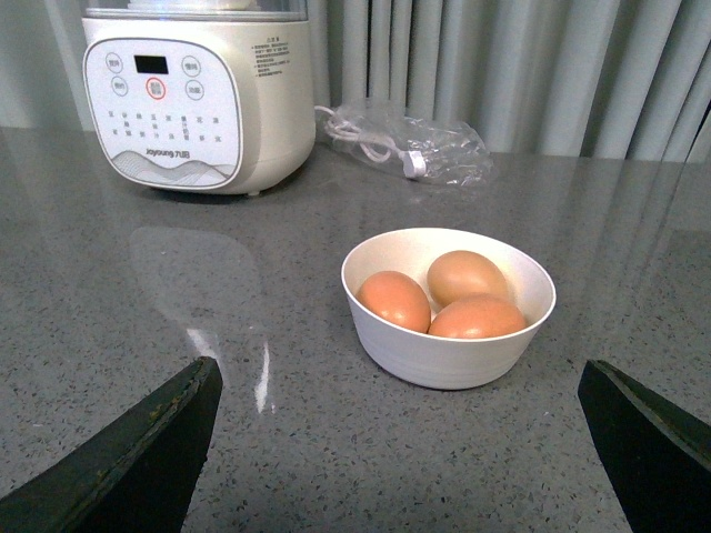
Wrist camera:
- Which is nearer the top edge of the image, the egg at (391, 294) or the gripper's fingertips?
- The egg at (391, 294).
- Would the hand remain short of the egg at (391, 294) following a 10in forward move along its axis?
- Nope.
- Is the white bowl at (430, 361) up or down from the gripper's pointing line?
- Down.
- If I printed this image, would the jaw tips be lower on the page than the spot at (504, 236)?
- Yep.
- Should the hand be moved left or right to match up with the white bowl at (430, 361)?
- Right.
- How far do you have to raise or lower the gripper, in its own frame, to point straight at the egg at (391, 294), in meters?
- 0.064m down.
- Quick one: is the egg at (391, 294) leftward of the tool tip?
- Nope.
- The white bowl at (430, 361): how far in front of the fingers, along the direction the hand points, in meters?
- 0.089m.
